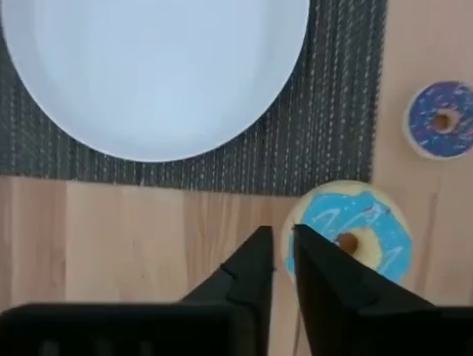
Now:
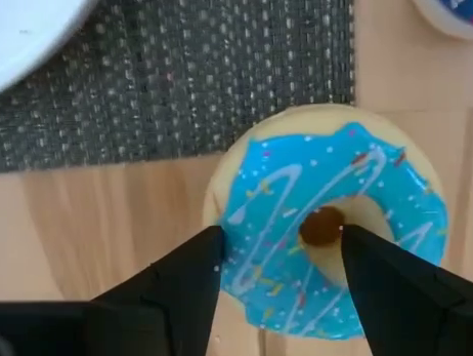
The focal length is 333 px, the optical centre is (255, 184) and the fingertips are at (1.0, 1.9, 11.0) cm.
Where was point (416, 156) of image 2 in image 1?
[397, 212]
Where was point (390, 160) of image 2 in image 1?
[383, 212]
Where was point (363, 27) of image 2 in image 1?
[379, 144]
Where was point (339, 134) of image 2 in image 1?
[359, 196]
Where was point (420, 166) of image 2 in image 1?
[398, 217]
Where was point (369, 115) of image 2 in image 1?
[375, 189]
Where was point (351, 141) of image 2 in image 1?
[365, 200]
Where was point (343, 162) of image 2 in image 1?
[359, 210]
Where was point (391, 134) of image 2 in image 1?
[385, 200]
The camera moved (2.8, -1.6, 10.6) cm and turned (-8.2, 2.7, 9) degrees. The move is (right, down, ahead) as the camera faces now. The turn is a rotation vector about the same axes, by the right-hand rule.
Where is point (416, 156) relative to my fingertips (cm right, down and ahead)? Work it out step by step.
In image 1: (397, 212)
Lens distortion: small
Without the rotation = (397, 212) rotated by (8.2, -2.7, -9) degrees = (378, 143)
Parallax in x = 378 - 416 = -38 px
Pixels from centre = 378 - 255 = 123 px
Depth = (focal length × move right - pixels from centre × move ahead) / parallax = (333 × 2.8 - 123 × 10.6) / (-38) = (932.4 - 1303.8) / (-38) = -371.4 / (-38) = 9.8 cm
Right of the camera = (x - centre x) × depth / focal length = (416 - 255) × 9.8 / 333 = 4.7 cm
Down from the camera = (y - centre y) × depth / focal length = (156 - 184) × 9.8 / 333 = -0.8 cm
From the fingertips = (right, down, depth) - fingertips = (4.7, -0.8, 9.8) - (1.0, 1.9, 11.0) = (3.7, -2.7, -1.2) cm
Between the fingers? no
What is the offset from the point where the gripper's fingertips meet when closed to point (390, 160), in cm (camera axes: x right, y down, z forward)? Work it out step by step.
In image 1: (383, 212)
Lens distortion: small
Without the rotation = (383, 212) rotated by (8.2, -2.7, -9) degrees = (365, 146)
Parallax in x = 365 - 390 = -25 px
Pixels from centre = 365 - 255 = 110 px
Depth = (focal length × move right - pixels from centre × move ahead) / parallax = (333 × 2.8 - 110 × 10.6) / (-25) = (932.4 - 1166) / (-25) = -233.6 / (-25) = 9.3 cm
Right of the camera = (x - centre x) × depth / focal length = (390 - 255) × 9.3 / 333 = 3.8 cm
Down from the camera = (y - centre y) × depth / focal length = (160 - 184) × 9.3 / 333 = -0.7 cm
From the fingertips = (right, down, depth) - fingertips = (3.8, -0.7, 9.3) - (1.0, 1.9, 11.0) = (2.8, -2.6, -1.7) cm
Between the fingers? no
